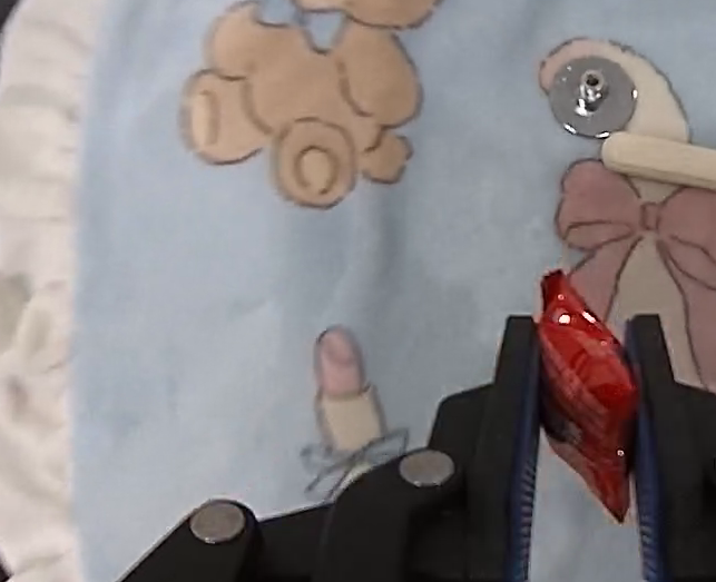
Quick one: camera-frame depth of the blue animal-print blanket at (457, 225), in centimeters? 28.6cm.
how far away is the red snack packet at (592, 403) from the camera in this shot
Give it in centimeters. 9.7cm.
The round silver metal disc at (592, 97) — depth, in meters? 0.275m.
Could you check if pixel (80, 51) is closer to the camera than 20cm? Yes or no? No.
